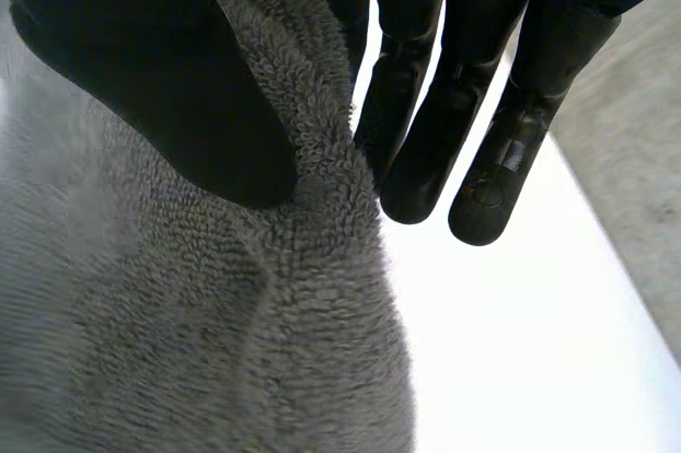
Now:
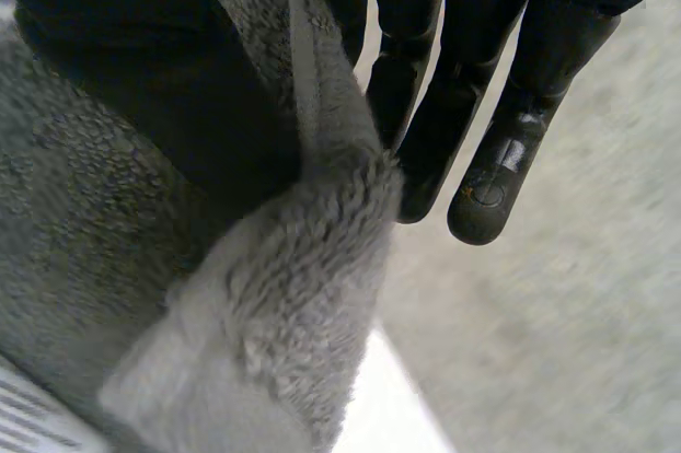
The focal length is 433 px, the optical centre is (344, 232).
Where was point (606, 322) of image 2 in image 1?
out of view
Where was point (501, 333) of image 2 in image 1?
out of view
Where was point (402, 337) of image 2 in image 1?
[669, 315]
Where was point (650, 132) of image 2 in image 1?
out of view
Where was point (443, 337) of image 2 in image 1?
out of view
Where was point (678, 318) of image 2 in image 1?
out of view
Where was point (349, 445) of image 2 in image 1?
[624, 422]
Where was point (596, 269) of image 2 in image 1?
out of view
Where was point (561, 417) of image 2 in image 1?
out of view
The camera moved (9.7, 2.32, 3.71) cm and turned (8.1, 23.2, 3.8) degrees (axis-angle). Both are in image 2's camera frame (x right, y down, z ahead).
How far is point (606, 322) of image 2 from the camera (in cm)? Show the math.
Match in image 1: out of view, so can't triangulate
Depth ≈ 51.0 cm
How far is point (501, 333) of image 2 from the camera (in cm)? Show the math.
Match in image 1: out of view, so can't triangulate
Depth ≈ 55.9 cm
